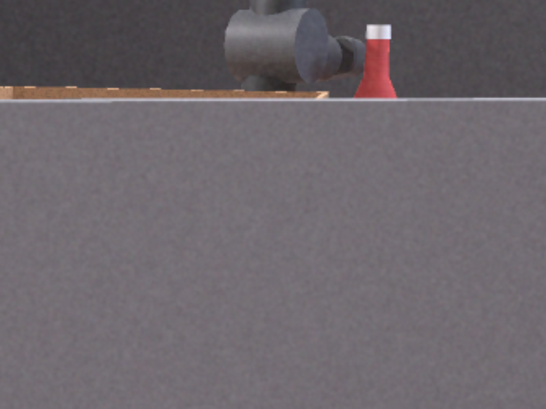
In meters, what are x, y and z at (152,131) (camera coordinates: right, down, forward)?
(-0.050, -0.031, 0.421)

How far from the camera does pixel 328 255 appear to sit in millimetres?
457

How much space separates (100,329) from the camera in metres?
0.426

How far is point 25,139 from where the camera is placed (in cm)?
40.4

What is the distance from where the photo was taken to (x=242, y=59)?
4.260ft

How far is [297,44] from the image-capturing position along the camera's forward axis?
1262 millimetres

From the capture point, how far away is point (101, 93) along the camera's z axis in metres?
1.251

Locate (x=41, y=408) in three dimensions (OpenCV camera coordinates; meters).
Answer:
(-0.098, 0.087, 0.422)

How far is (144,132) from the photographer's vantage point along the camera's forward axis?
0.420 meters

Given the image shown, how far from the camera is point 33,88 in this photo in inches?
49.56

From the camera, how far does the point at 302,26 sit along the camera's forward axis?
126.8cm

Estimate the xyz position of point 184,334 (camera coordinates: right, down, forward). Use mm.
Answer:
(-38, 57, 440)
